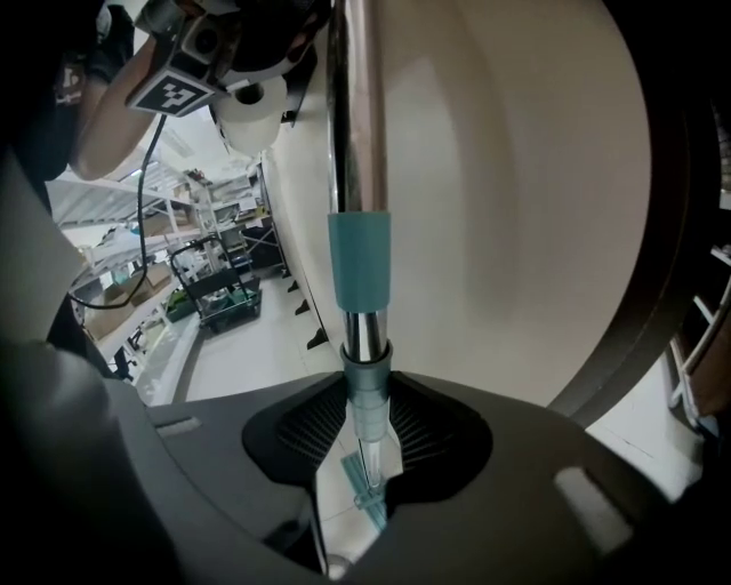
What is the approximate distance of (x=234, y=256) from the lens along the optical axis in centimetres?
284.1

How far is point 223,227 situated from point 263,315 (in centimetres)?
240.3

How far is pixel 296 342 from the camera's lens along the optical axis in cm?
113.8

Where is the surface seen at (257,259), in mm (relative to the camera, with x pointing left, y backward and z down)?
(1553, -2220, -437)

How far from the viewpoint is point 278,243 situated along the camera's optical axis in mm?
2188

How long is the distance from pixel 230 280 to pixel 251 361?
70.6cm

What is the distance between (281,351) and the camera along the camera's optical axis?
107.7 cm

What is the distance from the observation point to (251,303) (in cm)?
137.0

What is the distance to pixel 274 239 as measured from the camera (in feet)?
7.035

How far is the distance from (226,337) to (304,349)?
0.852m

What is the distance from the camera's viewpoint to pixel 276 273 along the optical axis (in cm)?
250.4

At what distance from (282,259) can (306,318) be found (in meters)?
1.361

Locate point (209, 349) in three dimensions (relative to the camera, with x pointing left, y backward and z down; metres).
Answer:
(1.346, -1.139, 0.509)

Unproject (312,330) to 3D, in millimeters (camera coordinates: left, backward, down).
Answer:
(392, -1221, 300)

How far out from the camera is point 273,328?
1308mm

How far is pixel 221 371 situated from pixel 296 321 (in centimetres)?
68.7

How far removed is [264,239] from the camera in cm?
210.7
